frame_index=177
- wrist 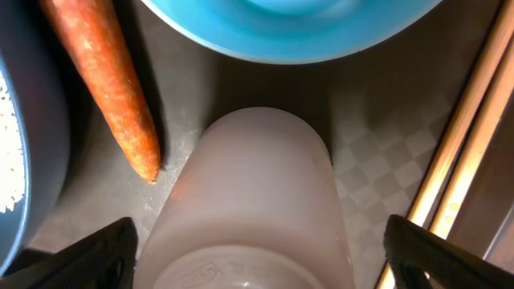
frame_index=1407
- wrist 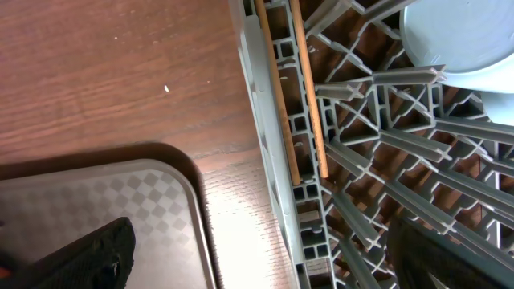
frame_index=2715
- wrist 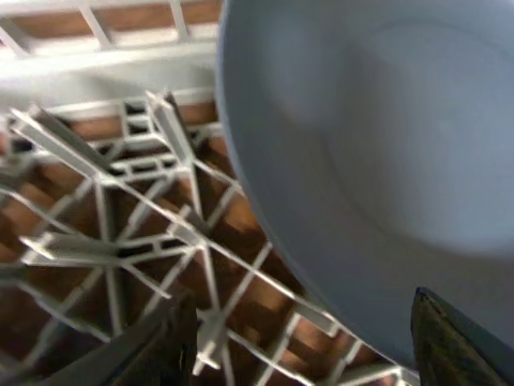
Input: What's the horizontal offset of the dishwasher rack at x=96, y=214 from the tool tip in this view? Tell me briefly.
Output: Approximately 12.2cm to the left.
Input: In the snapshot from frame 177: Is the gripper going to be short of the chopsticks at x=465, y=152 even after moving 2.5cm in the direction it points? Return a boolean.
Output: true
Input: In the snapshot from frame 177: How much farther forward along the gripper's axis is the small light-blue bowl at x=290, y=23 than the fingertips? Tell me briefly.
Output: 5.5cm more.
